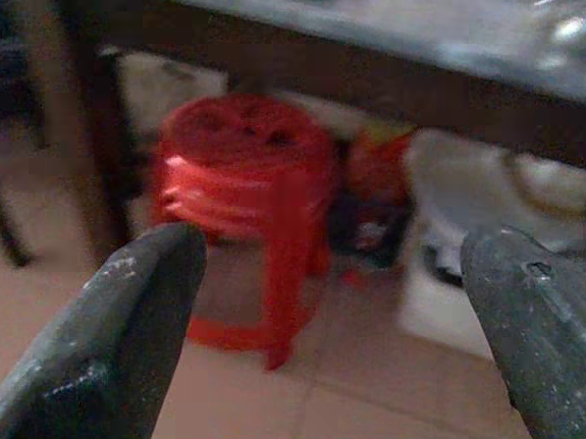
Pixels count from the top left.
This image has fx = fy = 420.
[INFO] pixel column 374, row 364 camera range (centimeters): 89.8
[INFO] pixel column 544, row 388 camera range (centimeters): 6.7
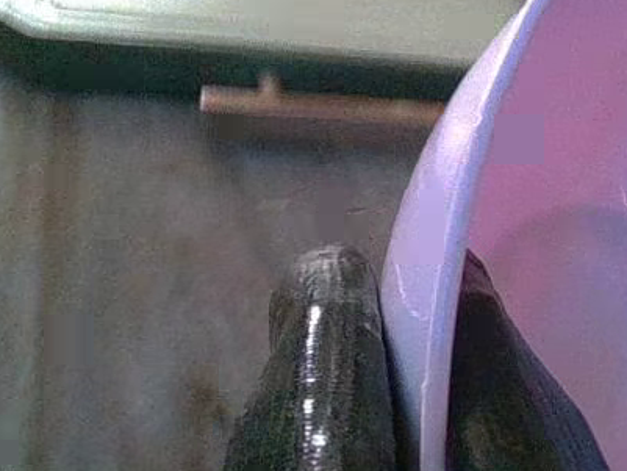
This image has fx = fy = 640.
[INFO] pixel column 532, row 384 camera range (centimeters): 6.1
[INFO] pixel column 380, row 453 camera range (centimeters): 5.9
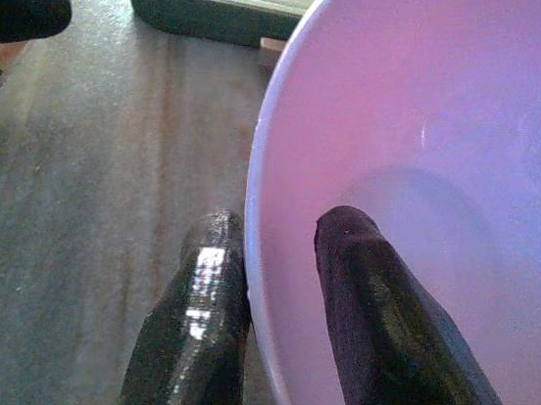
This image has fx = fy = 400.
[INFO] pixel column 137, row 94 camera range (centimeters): 17.5
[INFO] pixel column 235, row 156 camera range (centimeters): 16.2
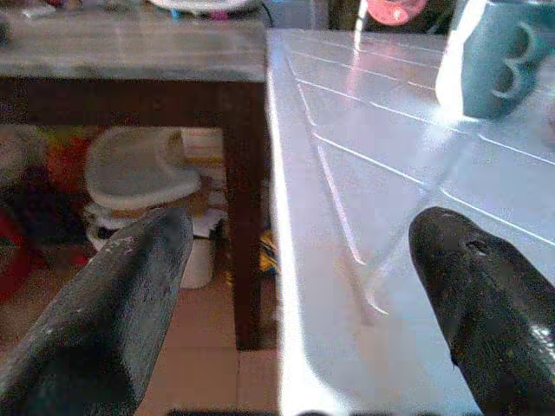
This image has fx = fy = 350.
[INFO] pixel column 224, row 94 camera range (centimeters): 46.4
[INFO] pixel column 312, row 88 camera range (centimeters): 36.5
